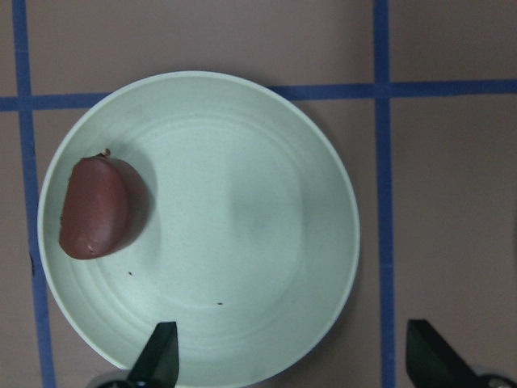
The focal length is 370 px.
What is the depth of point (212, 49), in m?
0.246
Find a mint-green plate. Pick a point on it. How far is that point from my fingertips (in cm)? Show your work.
Where the fingertips would meet: at (289, 329), depth ≈ 16.0 cm
Mint-green plate: at (324, 162), depth ≈ 23.2 cm
Forward = object depth − fingertip depth = 23.2 − 16.0 = 7.2 cm
Right of the fingertips ≈ 2.7 cm
Down from the fingertips ≈ -7.7 cm
Straight-line distance = √(forward² + right² + down²) = √(7.2² + 2.7² + (-7.7)²) = 10.9 cm
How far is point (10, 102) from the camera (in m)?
0.253
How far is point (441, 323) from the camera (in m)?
0.255
